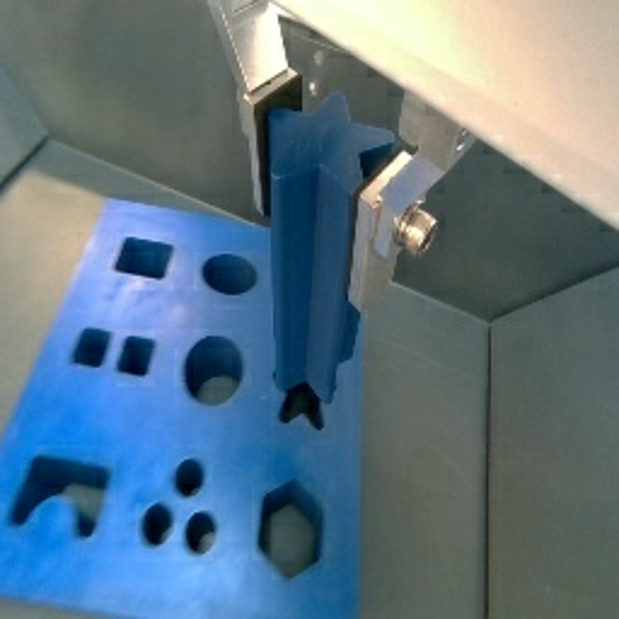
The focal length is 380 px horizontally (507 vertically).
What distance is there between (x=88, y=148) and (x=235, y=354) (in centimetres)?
28.4

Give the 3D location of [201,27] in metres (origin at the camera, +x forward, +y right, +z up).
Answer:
(0.324, -0.087, 0.183)

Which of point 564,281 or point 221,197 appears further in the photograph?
point 221,197

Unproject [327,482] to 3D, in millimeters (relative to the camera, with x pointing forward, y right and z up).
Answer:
(246, 16, -85)

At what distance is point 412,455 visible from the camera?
12.24 inches

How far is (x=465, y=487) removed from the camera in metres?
0.304

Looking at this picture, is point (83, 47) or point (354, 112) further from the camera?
point (83, 47)

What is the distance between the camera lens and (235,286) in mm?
336

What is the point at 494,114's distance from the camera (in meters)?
0.074

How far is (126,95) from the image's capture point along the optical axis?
377mm

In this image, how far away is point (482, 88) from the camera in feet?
0.241

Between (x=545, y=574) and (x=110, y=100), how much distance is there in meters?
0.484

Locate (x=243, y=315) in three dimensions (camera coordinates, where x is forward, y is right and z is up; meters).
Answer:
(0.294, -0.046, -0.004)

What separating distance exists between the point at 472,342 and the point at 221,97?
29.7 centimetres

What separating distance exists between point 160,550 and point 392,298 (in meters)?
0.263

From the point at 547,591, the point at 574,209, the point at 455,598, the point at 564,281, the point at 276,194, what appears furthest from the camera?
the point at 564,281

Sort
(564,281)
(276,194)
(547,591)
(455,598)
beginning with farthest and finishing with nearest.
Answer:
(564,281) > (455,598) > (547,591) > (276,194)

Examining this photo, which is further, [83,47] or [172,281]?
[83,47]

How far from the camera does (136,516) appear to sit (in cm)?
22.5

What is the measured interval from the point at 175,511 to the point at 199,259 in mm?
150

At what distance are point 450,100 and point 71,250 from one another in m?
0.386

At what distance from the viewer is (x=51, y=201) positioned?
15.37 inches

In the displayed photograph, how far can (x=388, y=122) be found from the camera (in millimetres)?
319
